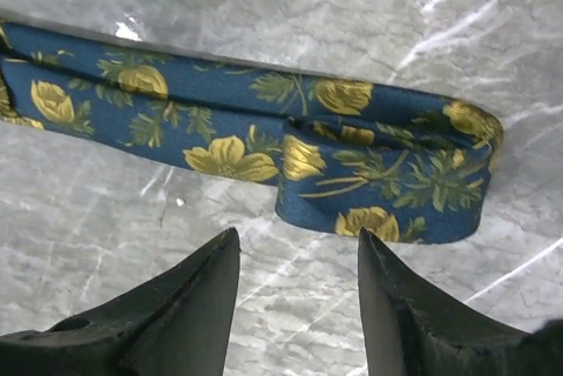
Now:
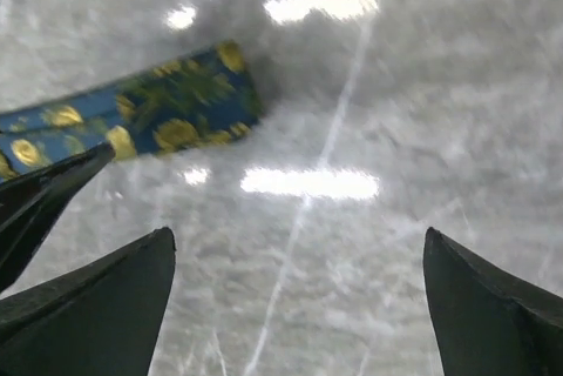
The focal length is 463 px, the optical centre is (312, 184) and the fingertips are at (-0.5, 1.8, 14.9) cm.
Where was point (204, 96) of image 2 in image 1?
[441, 201]
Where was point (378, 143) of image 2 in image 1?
out of view
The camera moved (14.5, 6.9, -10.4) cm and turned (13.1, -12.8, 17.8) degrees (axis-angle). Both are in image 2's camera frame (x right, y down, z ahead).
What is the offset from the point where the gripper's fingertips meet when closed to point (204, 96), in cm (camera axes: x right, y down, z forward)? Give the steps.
Same point in image 1: (441, 201)
Lens distortion: small
With the camera's turn undone = (441, 201) rotated by (-13.1, 12.8, -17.8) degrees = (582, 252)
Disparity in x = 582 − 204 = 378 px
Pixels from centre = 582 − 312 = 270 px
Depth = (focal length × move right − pixels from centre × move ahead) / disparity = (463 × 14.5 − 270 × (-10.4)) / 378 = (6713.5 − (-2808)) / 378 = 9521.5 / 378 = 25.2 cm
Right of the camera = (x − centre x) × depth / focal length = (204 − 312) × 25.2 / 463 = -5.9 cm
Down from the camera = (y − centre y) × depth / focal length = (96 − 184) × 25.2 / 463 = -4.8 cm
From the fingertips = (right, down, depth) − fingertips = (-5.9, -4.8, 25.2) − (-0.5, 1.8, 14.9) = (-5.4, -6.6, 10.3) cm
Would closing now pinch that exact spot? no
